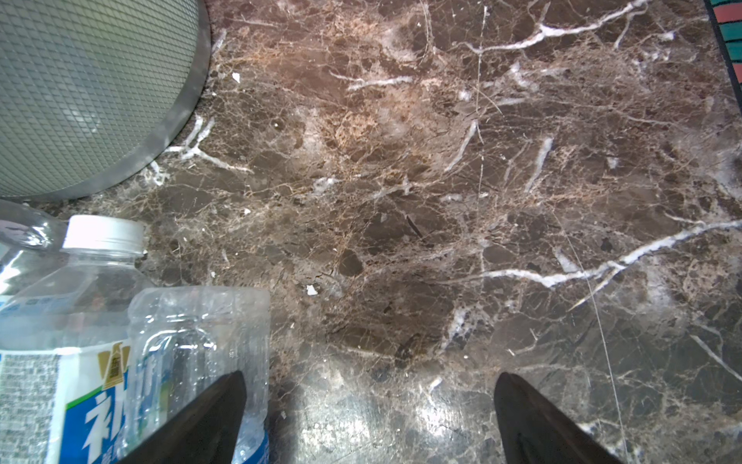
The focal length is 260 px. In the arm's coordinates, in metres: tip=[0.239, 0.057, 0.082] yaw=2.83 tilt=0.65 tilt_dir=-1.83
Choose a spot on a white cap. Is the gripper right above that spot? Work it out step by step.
White cap: pixel (94, 232)
Going straight down, the gripper lands at: (369, 346)
Error right in the image ~ -0.142 m
Error up in the image ~ 0.062 m
Image right, in the arm's axes = (cos(yaw), sin(yaw)) = (cos(2.83), sin(2.83)) = (-0.952, 0.307)
Image up, in the arm's axes = (-sin(yaw), cos(yaw)) = (-0.307, -0.952)
Move = error right * image right + error up * image up = -0.142 * (-0.952, 0.307) + 0.062 * (-0.307, -0.952) = (0.116, -0.103) m
Target = tip + move = (0.239, 0.057) + (0.116, -0.103) = (0.355, -0.046) m
Length of the move = sqrt(0.116**2 + (-0.103)**2) = 0.155 m
Lined up (within 0.02 m)? 0.155 >= 0.02, so no
